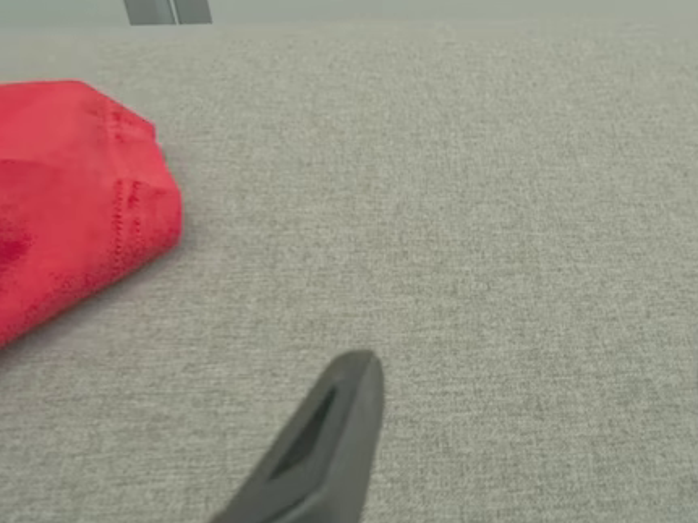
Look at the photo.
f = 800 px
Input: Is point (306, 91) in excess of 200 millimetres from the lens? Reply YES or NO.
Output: YES
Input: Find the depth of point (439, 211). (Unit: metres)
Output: 0.283 metres
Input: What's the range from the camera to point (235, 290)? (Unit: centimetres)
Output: 25.8 centimetres
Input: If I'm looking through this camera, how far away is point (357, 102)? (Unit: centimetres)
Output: 35.6 centimetres
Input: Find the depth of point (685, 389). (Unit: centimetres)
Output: 21.1 centimetres
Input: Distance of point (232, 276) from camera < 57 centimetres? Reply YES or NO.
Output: YES
